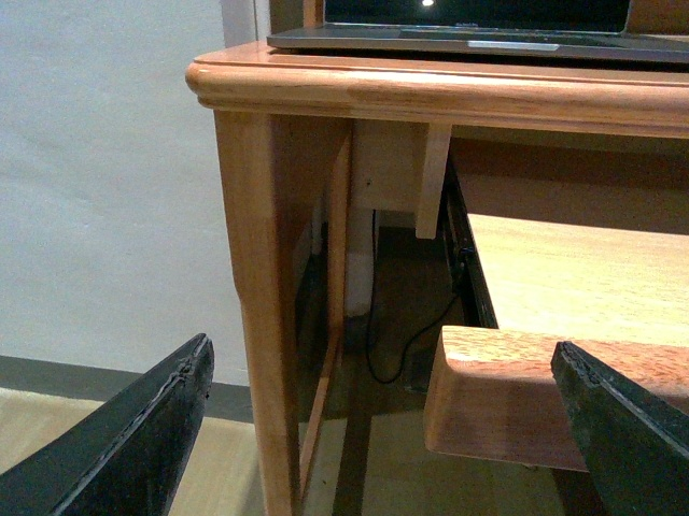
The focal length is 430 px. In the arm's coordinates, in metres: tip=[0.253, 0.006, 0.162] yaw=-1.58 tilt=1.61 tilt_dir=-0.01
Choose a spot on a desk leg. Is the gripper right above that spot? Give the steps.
Desk leg: pixel (264, 324)
Going straight down, the gripper lands at: (371, 466)
Gap right in the picture ≈ -0.071 m
Gap up in the picture ≈ 0.217 m
Picture right, in the arm's axes = (cos(yaw), sin(yaw)) = (cos(-1.58), sin(-1.58)) = (-0.009, -1.000)
Picture up, in the arm's axes = (-sin(yaw), cos(yaw)) = (1.000, -0.009)
Move = gap right × picture right + gap up × picture up = -0.071 × (-0.009, -1.000) + 0.217 × (1.000, -0.009) = (0.218, 0.069) m
Target = tip + move = (0.253, 0.006) + (0.218, 0.069) = (0.471, 0.075) m
Distance to move = √(0.218² + 0.069²) = 0.229 m
Lined up (within 0.02 m)? 0.229 ≥ 0.02, so no
